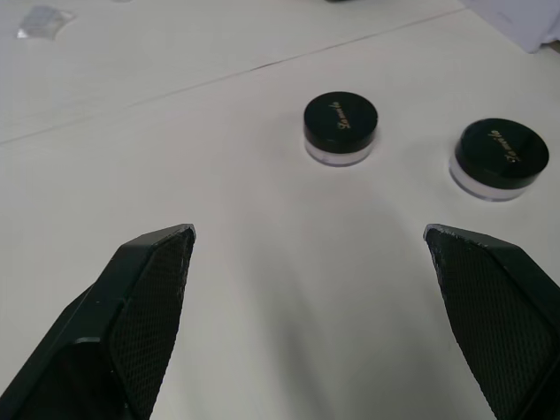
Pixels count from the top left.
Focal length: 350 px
| the spot at (315, 187) distance from viewpoint (cm) | 24.2 |
| estimated depth of the spot at (355, 156) (cm) | 24.2 |
| depth reading for the spot at (344, 139) (cm) | 23.2 |
| camera range to the spot at (223, 90) (cm) | 31.6 |
| proximity winner the spot at (398, 202) vs the spot at (169, 355) | spot at (169, 355) |
| the spot at (292, 409) to the spot at (355, 156) dist (cm) | 16.0 |
| straight-line distance the spot at (344, 139) to the spot at (169, 355) (cm) | 18.6 |
| Euclidean distance the spot at (398, 202) to the spot at (315, 187) (cm) | 5.6 |
